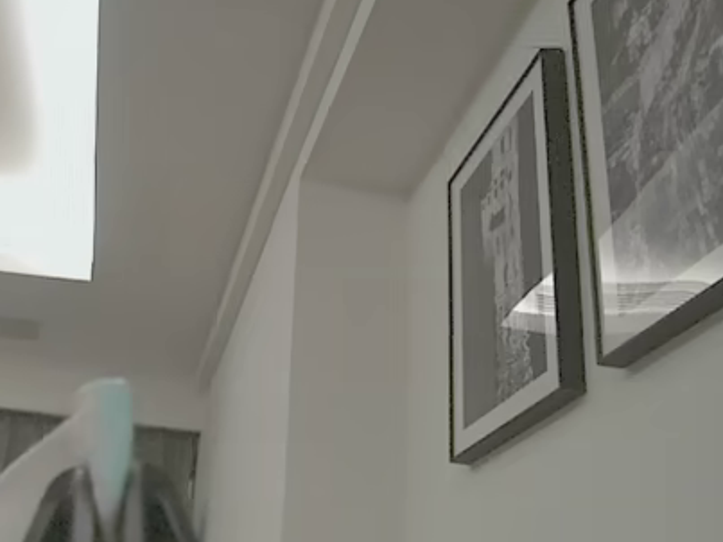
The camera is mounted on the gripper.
Say which is more distant from the camera: point <662, 309> or point <277, 331>.
Point <277, 331> is the farther one.
Where along the depth axis is point <217, 167>, counting from the camera? In cm, please. A rough figure will do.
That's 277 cm.
What is the depth value of point <497, 365>? In cm, please. A rough figure will do.
It's about 167 cm away.
